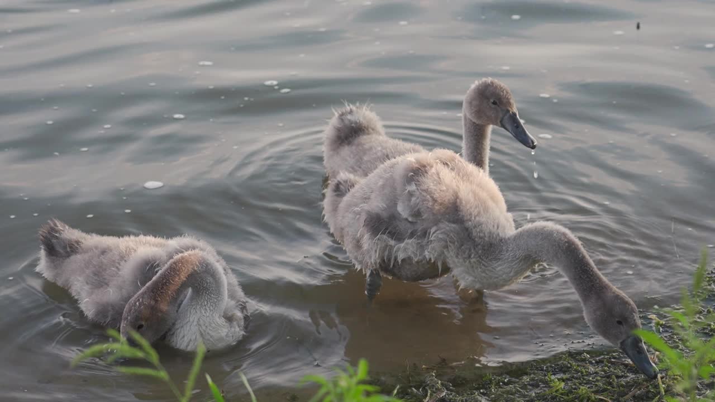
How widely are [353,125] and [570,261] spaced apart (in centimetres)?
318

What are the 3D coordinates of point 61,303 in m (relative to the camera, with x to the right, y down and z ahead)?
(-2.30, 0.80, 6.53)

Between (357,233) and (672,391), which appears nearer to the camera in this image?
(672,391)

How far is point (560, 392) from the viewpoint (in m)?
5.21

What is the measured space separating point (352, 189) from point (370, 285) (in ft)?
2.62

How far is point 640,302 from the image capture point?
21.0 feet

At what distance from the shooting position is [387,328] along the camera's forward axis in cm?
628

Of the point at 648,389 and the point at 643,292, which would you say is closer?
the point at 648,389

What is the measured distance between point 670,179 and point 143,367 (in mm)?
5333

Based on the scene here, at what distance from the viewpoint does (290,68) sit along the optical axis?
1069 cm

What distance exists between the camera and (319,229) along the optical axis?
7.68 meters

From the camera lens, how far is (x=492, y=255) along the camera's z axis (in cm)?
575

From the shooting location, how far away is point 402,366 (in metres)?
5.75

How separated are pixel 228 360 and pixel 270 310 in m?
0.70

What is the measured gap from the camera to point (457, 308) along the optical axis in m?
6.57

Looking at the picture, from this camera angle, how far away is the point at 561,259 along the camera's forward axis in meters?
5.48

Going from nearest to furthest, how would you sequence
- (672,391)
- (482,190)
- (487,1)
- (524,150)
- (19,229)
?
(672,391) < (482,190) < (19,229) < (524,150) < (487,1)

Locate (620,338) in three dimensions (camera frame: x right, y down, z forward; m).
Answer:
(1.61, 0.84, 5.14)

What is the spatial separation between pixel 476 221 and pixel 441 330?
0.98 meters

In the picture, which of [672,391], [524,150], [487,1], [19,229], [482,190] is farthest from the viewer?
[487,1]

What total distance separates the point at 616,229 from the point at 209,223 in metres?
3.65

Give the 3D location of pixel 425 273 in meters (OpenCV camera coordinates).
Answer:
(0.50, 0.53, 6.19)
